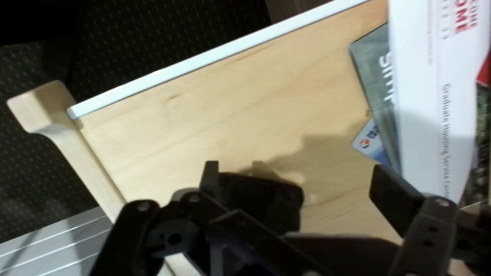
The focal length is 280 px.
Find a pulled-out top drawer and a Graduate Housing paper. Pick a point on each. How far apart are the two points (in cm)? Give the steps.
Pulled-out top drawer: pixel (229, 114), depth ≈ 22.0 cm
Graduate Housing paper: pixel (433, 96), depth ≈ 21.7 cm
Offset in the image plane ≈ 15.7 cm
Depth offset = 22.0 - 21.7 = 0.3 cm
Straight-line distance = √(offset in the image plane² + depth offset²) = √(15.7² + 0.3²) = 15.7 cm
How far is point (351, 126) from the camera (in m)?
0.238
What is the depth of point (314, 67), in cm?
21.4
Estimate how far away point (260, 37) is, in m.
0.204
